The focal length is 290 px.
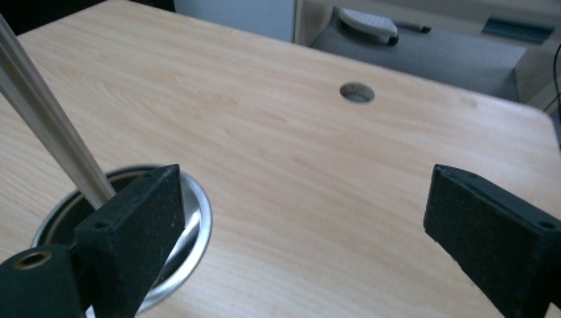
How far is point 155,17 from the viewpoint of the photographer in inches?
21.16

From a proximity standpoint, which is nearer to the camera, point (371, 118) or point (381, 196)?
point (381, 196)

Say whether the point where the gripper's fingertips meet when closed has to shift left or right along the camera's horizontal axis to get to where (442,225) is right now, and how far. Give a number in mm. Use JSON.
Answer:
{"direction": "right", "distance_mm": 41}

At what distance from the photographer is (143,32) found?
19.66 inches

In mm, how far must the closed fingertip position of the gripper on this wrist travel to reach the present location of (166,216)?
52

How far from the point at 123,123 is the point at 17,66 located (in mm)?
221

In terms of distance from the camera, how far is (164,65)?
43.1 centimetres

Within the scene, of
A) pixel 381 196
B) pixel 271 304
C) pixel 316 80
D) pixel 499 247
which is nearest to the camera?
pixel 499 247

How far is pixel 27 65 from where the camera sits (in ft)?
0.450

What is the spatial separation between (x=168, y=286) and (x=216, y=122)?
0.634 feet

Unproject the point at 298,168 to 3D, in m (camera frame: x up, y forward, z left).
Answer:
(-0.011, 0.308, -0.020)

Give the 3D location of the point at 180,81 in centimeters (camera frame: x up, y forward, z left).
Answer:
(10.9, 40.6, 14.0)

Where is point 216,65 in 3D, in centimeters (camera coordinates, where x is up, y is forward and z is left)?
(14.1, 43.7, 9.7)

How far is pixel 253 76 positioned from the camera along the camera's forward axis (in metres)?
0.422

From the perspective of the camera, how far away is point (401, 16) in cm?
122.8

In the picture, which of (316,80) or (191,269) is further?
(316,80)

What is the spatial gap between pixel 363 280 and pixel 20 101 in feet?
0.825

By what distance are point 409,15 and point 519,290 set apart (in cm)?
140.2

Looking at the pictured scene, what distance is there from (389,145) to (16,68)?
32.6 centimetres

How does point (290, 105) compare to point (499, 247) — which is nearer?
point (499, 247)

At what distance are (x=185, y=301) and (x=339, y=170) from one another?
0.190 m

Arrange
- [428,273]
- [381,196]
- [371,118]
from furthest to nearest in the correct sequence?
[371,118], [381,196], [428,273]

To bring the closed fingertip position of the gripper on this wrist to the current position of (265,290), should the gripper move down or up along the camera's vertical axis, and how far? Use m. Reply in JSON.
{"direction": "down", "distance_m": 0.097}

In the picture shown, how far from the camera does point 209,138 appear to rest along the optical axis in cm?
33.3

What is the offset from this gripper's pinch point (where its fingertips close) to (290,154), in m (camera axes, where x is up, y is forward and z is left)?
(0.011, 0.210, -0.003)

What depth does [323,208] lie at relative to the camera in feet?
0.912

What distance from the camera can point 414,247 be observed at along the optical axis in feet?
0.837
